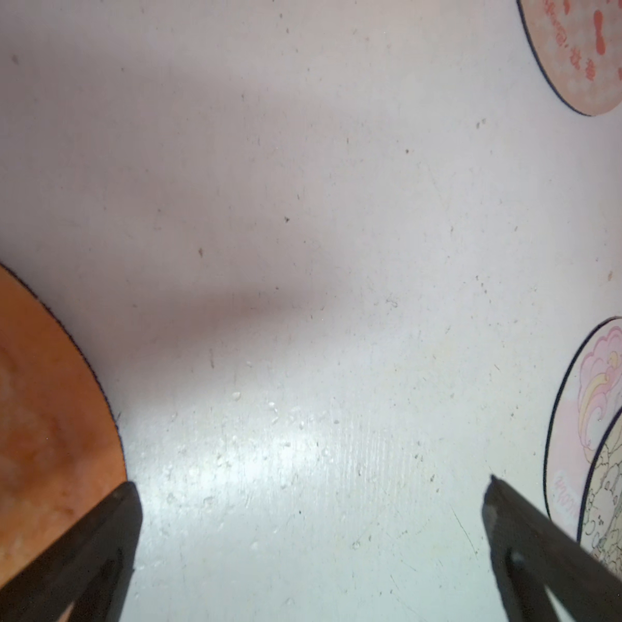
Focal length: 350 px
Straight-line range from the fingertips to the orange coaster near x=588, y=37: 0.312 metres.
